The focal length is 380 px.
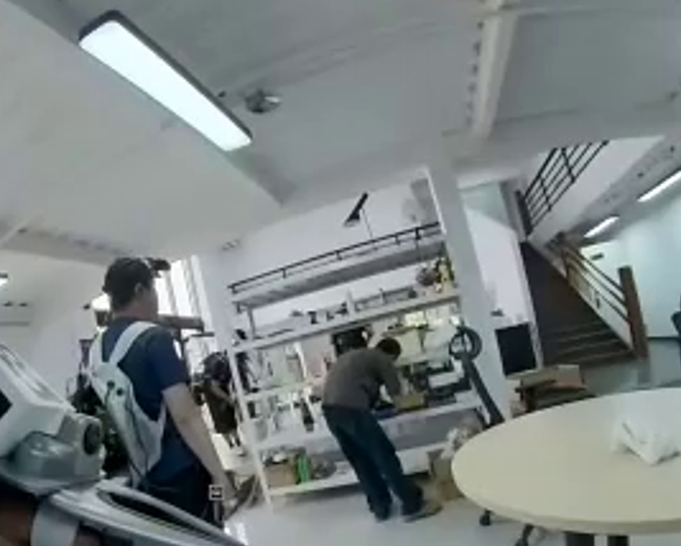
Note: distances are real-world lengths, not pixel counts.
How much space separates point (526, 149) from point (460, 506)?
3.285 m

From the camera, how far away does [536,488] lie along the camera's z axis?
2.136ft

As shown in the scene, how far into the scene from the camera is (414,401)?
2.934 m

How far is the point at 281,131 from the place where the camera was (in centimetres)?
320.4

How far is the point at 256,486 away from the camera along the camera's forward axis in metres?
3.515

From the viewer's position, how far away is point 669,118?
3319 mm

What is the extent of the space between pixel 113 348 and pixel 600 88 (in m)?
4.135

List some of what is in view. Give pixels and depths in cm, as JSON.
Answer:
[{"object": "soap", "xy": [646, 437], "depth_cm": 64.2}]

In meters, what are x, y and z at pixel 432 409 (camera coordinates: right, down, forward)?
(0.723, 1.032, 2.830)

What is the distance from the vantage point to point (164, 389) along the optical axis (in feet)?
4.283

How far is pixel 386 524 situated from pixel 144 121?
3.171 m

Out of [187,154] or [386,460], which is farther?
[187,154]

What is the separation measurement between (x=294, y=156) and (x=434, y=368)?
222.3cm

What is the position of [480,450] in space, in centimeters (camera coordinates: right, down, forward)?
(42.1, 50.3, 101.3)

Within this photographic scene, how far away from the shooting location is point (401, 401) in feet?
9.732

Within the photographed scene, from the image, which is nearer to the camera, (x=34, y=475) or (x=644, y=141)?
(x=34, y=475)

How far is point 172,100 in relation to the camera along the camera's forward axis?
1.994 m

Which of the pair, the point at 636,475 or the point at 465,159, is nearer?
the point at 636,475
